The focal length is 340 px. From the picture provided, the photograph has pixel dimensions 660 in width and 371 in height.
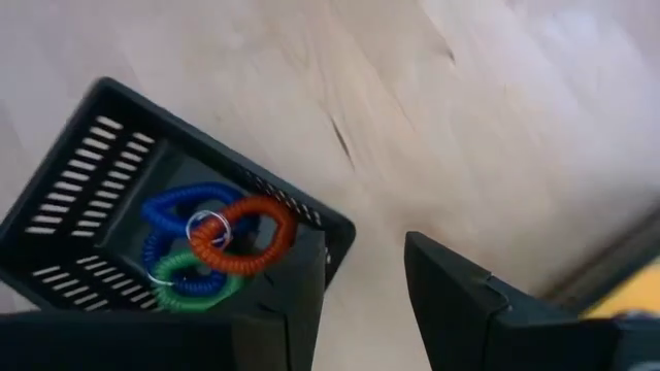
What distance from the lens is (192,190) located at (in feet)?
0.658

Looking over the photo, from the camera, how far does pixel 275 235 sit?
0.192 meters

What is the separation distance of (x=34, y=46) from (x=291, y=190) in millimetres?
234

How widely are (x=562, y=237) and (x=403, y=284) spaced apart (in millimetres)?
98

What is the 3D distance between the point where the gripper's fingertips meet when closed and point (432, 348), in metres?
0.037

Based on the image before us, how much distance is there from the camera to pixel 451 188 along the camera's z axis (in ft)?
0.668

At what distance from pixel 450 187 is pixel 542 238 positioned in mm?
62

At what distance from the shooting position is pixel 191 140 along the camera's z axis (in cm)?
17.5

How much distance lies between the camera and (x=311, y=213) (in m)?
0.165

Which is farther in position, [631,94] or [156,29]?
[156,29]

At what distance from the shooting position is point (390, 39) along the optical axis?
218mm

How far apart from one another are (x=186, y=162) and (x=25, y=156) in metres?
0.117

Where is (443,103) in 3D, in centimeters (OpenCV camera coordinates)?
(7.0, -5.4, 21.0)

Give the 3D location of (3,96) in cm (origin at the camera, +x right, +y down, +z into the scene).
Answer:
(-23.3, -6.5, 23.4)

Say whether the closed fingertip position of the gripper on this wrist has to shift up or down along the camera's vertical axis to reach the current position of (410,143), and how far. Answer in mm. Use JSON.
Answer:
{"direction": "up", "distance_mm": 47}

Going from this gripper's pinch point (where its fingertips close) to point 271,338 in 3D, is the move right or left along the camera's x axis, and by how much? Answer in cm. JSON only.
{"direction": "left", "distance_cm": 1.9}

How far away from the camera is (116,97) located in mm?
173

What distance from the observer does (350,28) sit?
221mm

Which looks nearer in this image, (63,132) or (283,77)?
(63,132)

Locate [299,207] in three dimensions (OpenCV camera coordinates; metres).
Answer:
(-0.017, 0.010, 0.171)

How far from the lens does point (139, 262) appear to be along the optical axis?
0.695 ft

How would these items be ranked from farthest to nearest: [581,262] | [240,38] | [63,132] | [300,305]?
[240,38], [581,262], [63,132], [300,305]

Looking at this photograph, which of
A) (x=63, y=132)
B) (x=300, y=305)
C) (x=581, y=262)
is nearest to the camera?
(x=300, y=305)

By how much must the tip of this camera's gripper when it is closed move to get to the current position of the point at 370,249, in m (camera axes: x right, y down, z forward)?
(0.013, 0.018, 0.093)

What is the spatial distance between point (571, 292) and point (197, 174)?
234 mm

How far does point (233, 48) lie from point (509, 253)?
0.220 meters

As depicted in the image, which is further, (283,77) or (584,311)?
(283,77)
